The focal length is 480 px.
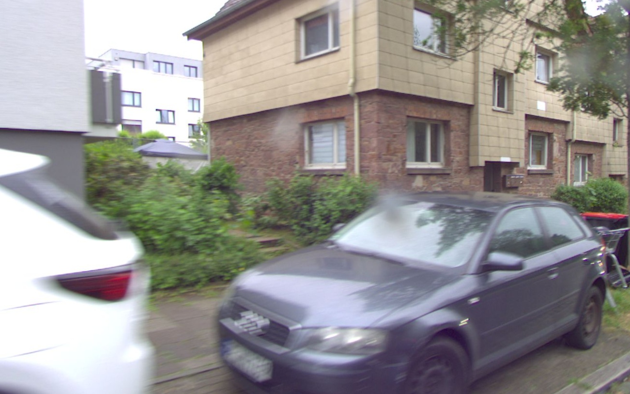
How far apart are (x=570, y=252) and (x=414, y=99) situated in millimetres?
7684

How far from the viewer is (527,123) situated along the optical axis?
48.7 ft

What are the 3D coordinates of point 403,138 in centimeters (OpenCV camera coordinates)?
(206, -129, 1111)

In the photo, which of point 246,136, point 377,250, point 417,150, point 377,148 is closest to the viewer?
point 377,250

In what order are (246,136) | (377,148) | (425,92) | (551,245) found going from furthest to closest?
(246,136) → (425,92) → (377,148) → (551,245)

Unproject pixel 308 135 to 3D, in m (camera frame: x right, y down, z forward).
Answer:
(-0.16, -1.57, 12.87)

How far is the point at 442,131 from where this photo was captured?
493 inches

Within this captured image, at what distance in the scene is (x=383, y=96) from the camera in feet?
34.9

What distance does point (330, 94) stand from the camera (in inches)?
453

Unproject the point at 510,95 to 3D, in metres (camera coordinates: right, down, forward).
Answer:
(5.71, -2.86, 13.93)

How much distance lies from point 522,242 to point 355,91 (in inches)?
286

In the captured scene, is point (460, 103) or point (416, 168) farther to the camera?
point (460, 103)

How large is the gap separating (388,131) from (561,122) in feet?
29.5

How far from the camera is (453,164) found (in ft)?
40.9

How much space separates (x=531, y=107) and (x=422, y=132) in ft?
11.8

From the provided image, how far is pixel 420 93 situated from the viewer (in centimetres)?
1137

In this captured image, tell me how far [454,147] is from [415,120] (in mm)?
1266

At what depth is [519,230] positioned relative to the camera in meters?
4.22

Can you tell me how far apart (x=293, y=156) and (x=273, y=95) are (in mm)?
1772

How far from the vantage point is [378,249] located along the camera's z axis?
4.81 meters

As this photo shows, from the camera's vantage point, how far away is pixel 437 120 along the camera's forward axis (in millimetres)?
12375

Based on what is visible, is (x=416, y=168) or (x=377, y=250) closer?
(x=377, y=250)

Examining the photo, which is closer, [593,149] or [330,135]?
[330,135]
